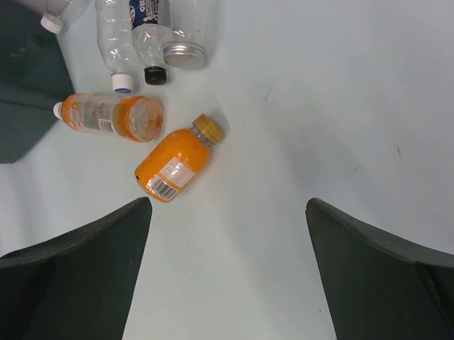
(1) How far ahead of your fingertips is the small orange bottle at pixel (180, 157), counting only the way the gripper faces, in metres? Round it.
Solution: 0.14 metres
(2) The small orange bottle at pixel (180, 157) — left of the gripper or not? Yes or no?
Solution: yes
